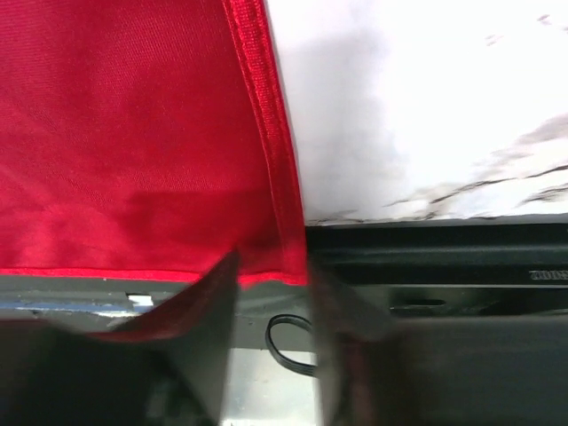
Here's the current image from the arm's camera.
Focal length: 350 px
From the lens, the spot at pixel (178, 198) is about 5 in away.
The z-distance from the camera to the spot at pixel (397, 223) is 5 in.
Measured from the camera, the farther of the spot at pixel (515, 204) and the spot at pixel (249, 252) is the spot at pixel (249, 252).
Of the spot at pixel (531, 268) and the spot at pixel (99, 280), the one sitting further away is the spot at pixel (99, 280).
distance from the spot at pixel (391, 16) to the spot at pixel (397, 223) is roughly 3 in
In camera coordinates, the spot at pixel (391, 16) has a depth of 3 in.
